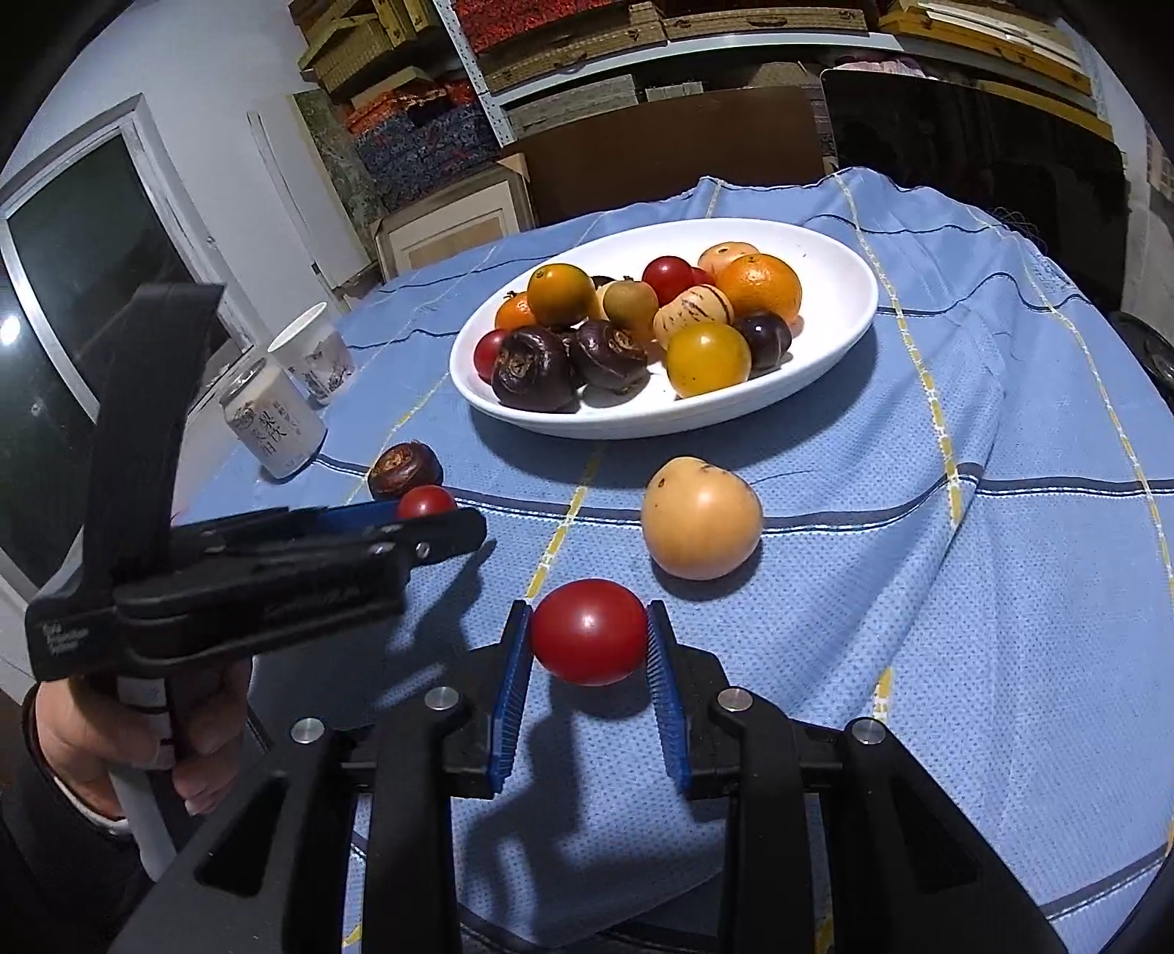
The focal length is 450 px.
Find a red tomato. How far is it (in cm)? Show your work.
Pixel: (588, 630)
Edge pixels: (588, 579), (588, 685)
Size in pixels = 685 - 579 = 106 px
Real size ~ 2.8 cm
Distance = focal length * real size / size in pixels = 450 * 2.8 / 106 = 11.9 cm
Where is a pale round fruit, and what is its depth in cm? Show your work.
Pixel: (698, 514)
Edge pixels: (643, 499), (757, 547)
Size in pixels = sqrt((757 - 643)**2 + (547 - 499)**2) = 124 px
Real size ~ 4.0 cm
Distance = focal length * real size / size in pixels = 450 * 4.0 / 124 = 14.5 cm
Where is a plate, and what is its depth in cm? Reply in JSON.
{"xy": [837, 312], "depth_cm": 20.8}
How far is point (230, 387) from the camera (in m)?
0.278
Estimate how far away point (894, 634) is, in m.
0.104
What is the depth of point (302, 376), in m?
0.357
